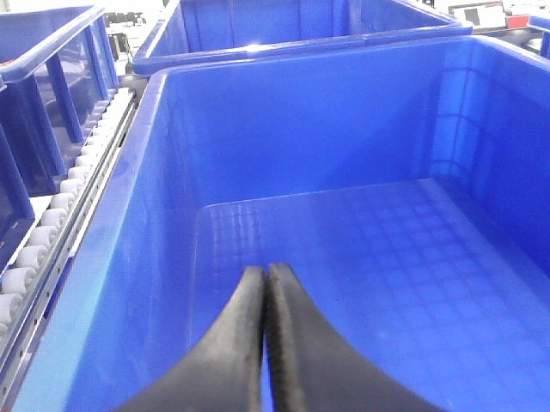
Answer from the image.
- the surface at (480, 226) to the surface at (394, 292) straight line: 130 mm
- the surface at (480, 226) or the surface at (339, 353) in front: the surface at (339, 353)
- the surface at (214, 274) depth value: 391 mm
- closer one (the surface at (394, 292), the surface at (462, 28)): the surface at (394, 292)
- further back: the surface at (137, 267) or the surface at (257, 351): the surface at (137, 267)
